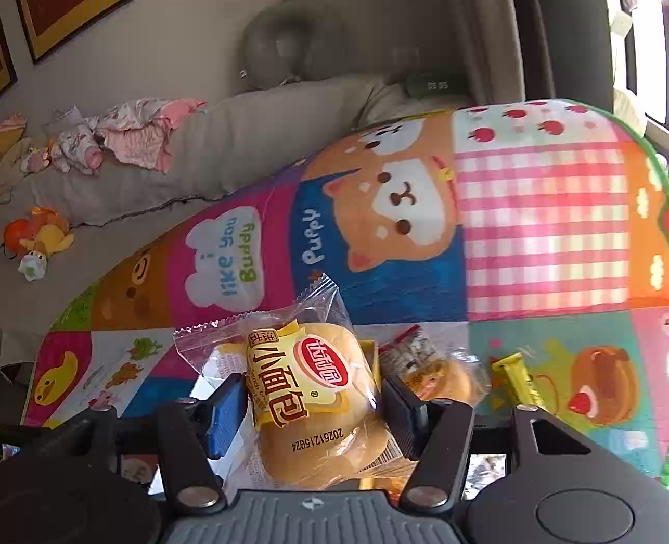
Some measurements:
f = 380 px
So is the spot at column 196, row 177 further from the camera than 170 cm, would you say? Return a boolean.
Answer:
false
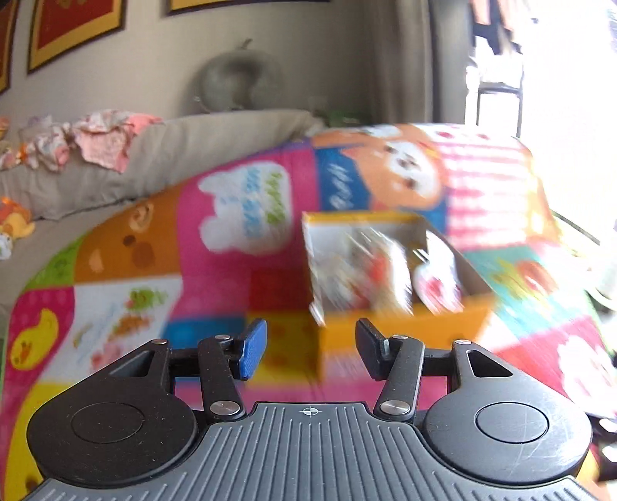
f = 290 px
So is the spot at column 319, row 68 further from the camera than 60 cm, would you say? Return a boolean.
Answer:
true
